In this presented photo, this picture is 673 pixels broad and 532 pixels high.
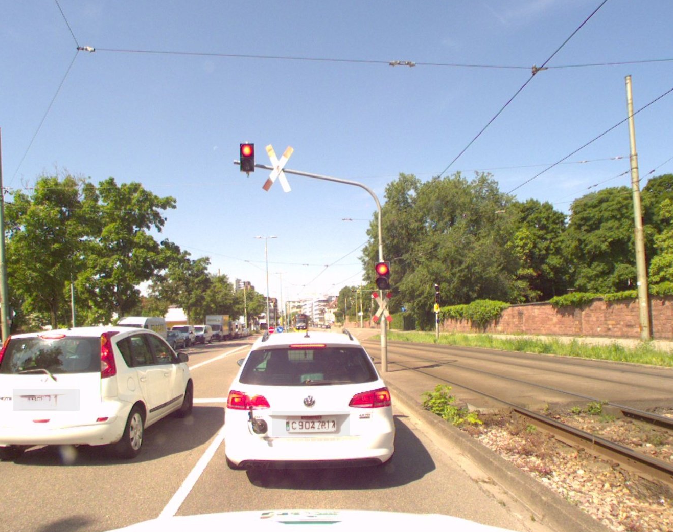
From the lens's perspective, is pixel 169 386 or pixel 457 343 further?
pixel 457 343

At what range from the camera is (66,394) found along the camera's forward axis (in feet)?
16.8

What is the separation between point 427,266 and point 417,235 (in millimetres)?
7421

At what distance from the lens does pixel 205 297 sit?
54217 mm

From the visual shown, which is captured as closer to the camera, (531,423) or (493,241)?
(531,423)

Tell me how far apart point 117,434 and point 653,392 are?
28.2 feet

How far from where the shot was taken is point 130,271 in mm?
34519

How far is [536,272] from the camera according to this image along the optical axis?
76072 mm

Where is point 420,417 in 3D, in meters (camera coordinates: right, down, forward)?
(1.28, 2.35, 7.69)

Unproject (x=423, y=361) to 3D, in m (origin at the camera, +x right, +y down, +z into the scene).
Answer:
(2.83, 3.19, 16.50)

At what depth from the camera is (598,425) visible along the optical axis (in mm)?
7204

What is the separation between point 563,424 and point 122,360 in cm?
549

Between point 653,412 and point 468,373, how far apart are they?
189 inches

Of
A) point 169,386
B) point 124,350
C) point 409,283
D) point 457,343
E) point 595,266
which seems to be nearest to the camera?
point 124,350

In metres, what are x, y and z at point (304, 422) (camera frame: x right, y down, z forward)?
(-0.32, 1.47, 4.56)

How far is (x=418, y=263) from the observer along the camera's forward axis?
5688 centimetres

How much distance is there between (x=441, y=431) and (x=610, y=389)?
4.36m

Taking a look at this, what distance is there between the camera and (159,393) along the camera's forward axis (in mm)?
6412

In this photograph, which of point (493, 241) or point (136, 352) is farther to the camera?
point (493, 241)

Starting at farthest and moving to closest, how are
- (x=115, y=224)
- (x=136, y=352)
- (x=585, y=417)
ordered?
1. (x=115, y=224)
2. (x=585, y=417)
3. (x=136, y=352)

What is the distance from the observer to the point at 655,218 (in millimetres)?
84395

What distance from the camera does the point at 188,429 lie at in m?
6.95

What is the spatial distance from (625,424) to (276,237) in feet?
143
